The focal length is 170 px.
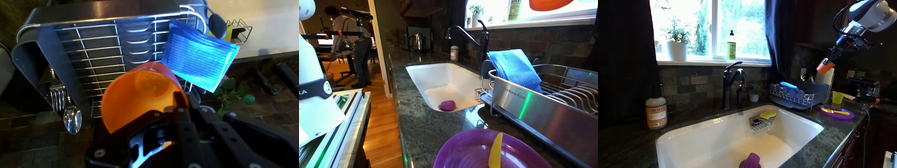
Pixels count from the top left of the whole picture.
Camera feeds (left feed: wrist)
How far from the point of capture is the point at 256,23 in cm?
60.9

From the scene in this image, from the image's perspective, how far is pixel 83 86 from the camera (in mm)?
548

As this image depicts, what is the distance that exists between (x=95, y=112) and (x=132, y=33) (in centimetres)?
30.4

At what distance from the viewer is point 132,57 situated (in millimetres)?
492

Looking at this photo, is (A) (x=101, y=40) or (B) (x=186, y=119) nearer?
(B) (x=186, y=119)

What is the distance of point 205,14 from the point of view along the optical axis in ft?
1.301

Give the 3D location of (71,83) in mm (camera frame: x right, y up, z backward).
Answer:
(-216, 4, -468)

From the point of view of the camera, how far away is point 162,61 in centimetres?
46.6

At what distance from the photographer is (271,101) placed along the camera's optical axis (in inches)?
48.48

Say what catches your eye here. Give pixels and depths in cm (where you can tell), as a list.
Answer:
- orange cup (127,102): 20.5 cm
- fork (57,96)

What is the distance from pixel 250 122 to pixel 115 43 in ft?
1.332

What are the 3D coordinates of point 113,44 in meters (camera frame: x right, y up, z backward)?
(-0.099, 0.109, -0.460)

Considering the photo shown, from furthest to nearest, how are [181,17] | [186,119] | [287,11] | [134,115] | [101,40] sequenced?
[287,11] > [101,40] > [181,17] > [134,115] > [186,119]

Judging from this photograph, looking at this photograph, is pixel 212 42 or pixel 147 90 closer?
pixel 147 90

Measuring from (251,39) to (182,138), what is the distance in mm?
700

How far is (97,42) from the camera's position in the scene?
0.451 m

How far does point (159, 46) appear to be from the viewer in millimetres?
468

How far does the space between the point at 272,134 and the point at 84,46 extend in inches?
17.84
